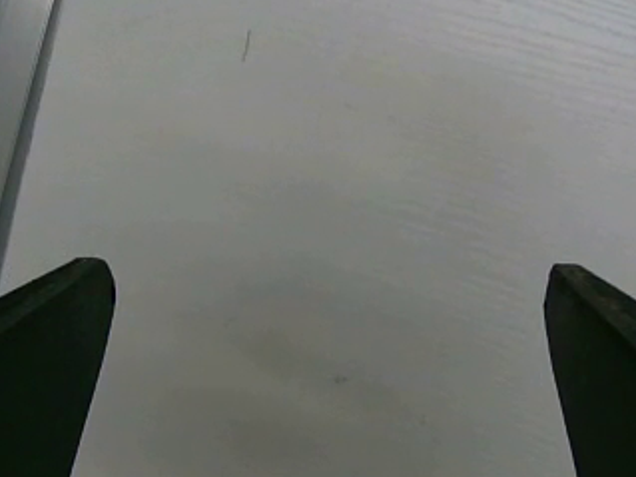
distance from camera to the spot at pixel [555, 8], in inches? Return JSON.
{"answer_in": 11.4}
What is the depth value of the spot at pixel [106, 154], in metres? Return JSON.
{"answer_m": 0.330}
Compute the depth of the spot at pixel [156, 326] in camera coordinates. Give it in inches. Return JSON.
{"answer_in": 13.3}
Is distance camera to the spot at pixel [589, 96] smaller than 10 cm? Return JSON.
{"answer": false}
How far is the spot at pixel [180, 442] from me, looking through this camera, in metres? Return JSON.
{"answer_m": 0.345}
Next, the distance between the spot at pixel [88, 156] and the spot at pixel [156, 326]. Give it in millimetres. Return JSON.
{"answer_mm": 77}
